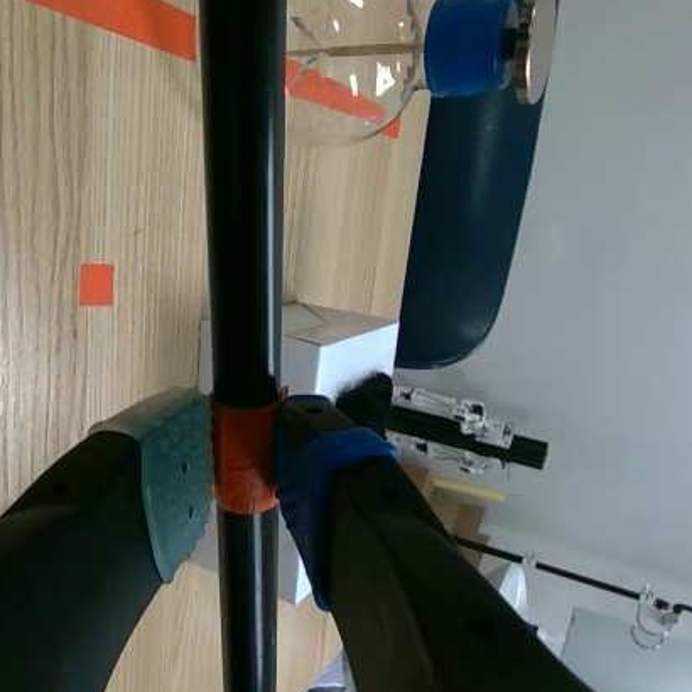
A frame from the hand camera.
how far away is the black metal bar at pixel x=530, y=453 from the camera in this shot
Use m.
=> Around 1.818 m.
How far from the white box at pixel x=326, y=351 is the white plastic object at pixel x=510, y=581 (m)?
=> Around 1.970 m.
